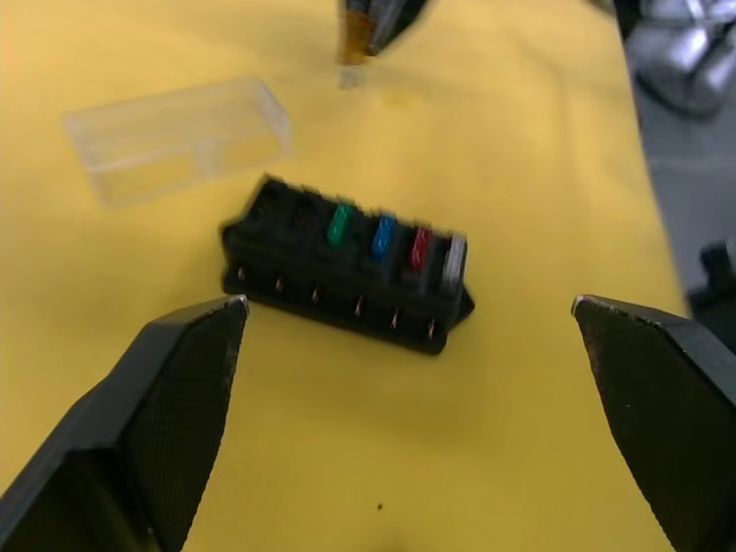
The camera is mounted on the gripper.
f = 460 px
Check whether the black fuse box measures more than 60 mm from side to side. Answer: no
